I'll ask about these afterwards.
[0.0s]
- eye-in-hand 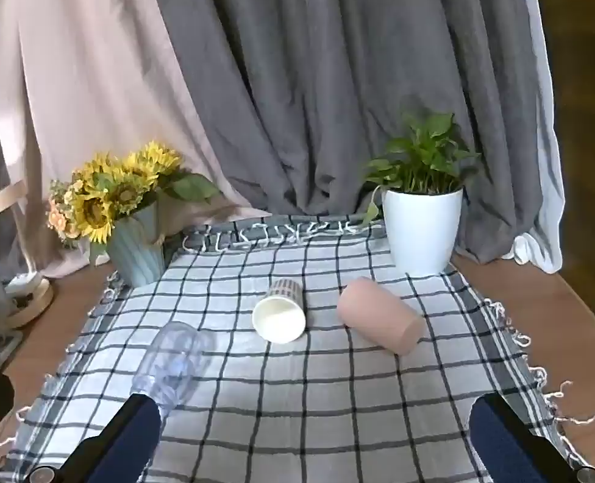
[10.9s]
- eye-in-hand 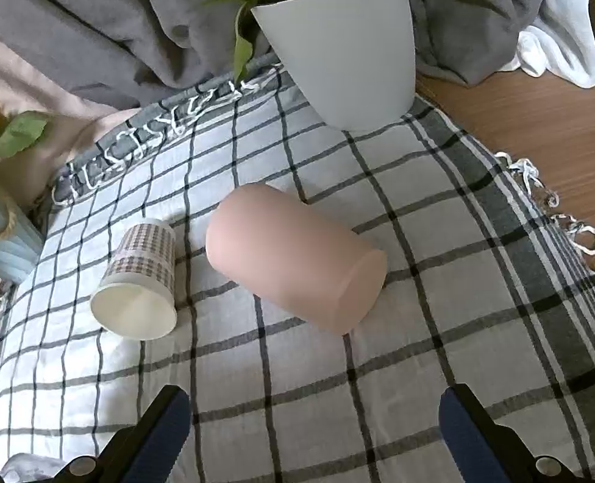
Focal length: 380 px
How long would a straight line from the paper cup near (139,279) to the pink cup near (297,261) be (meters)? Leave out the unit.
0.127
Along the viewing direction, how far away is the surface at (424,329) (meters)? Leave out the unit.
0.216
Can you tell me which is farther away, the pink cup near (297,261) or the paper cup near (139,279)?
paper cup
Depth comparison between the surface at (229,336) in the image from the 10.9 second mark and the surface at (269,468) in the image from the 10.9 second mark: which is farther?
surface at (229,336) in the image from the 10.9 second mark
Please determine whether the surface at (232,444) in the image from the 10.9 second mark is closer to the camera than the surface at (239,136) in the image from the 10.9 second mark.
Yes.
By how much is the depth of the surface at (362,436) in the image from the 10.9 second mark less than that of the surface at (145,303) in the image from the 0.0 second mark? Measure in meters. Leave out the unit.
0.464
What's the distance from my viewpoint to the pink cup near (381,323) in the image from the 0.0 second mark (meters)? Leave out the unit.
0.454
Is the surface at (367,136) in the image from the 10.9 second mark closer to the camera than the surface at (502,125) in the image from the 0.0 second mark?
Yes.
